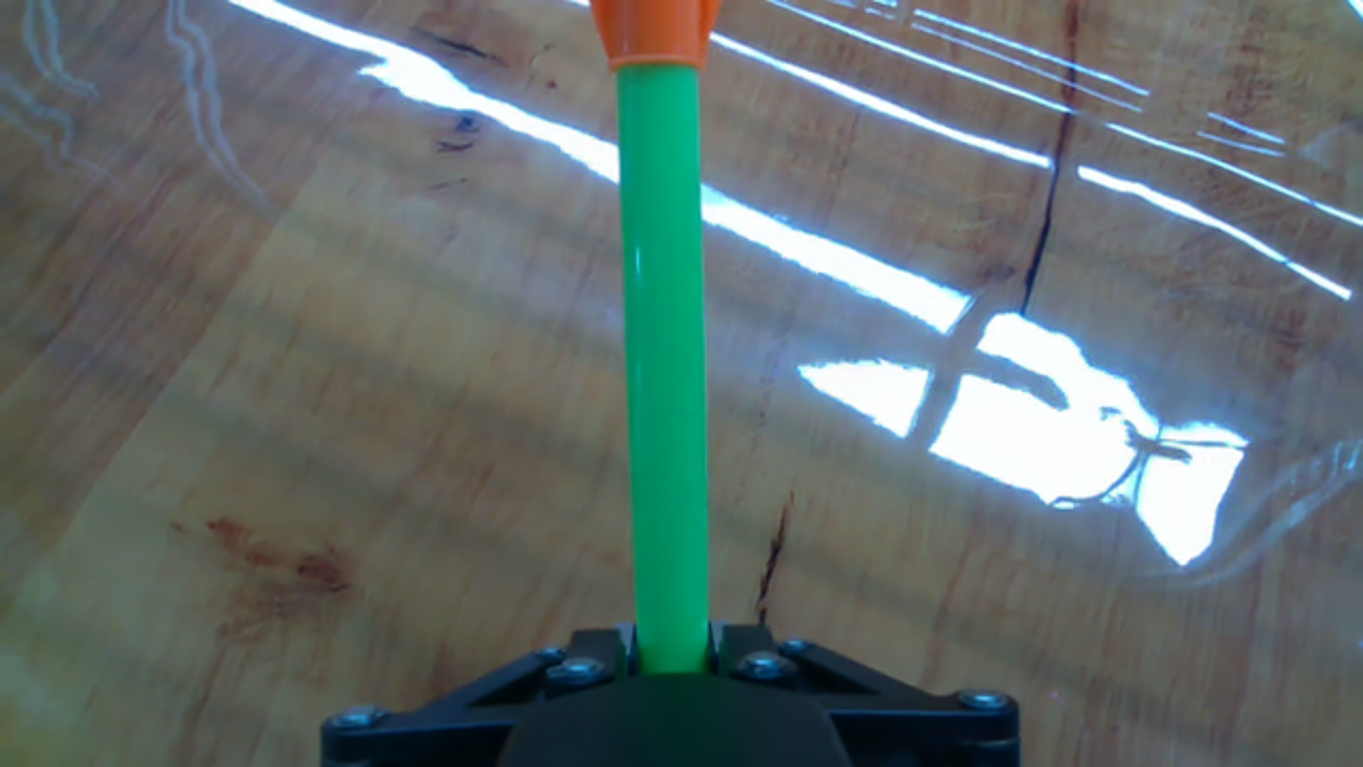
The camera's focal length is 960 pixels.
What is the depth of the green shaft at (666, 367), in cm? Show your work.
Real size ~ 1.1 cm
Edge pixels: (627, 369), (704, 367)
Size in pixels = sqrt((704 - 627)**2 + (369 - 367)**2) = 77 px
Distance from the camera = focal length * real size / size in pixels = 960 * 1.1 / 77 = 13.7 cm
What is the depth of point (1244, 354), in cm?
36.9
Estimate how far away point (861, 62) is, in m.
0.411
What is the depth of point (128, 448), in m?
0.325
